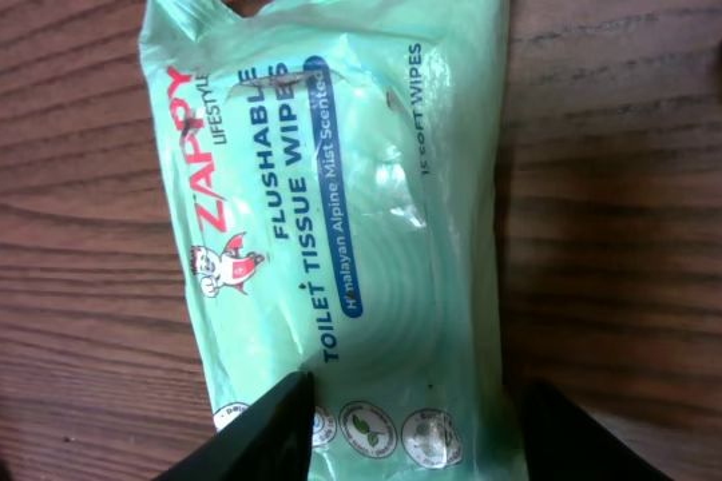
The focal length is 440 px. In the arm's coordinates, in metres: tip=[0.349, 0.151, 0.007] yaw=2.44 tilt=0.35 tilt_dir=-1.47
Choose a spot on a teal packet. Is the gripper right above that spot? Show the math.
Teal packet: at (328, 98)
Going straight down, the gripper lands at: (420, 397)
Error right in the image ≈ -0.015 m
Error up in the image ≈ 0.062 m
Image right, in the arm's axes = (cos(yaw), sin(yaw)) = (cos(2.44), sin(2.44)) = (-0.764, 0.645)
Image up, in the arm's axes = (-sin(yaw), cos(yaw)) = (-0.645, -0.764)
Move = error right × image right + error up × image up = -0.015 × (-0.764, 0.645) + 0.062 × (-0.645, -0.764) = (-0.029, -0.057) m
New position = tip + move = (0.349, 0.151) + (-0.029, -0.057) = (0.320, 0.094) m
Distance to move = √((-0.029)² + (-0.057)²) = 0.064 m
Lined up (within 0.02 m)? 0.064 ≥ 0.02, so no
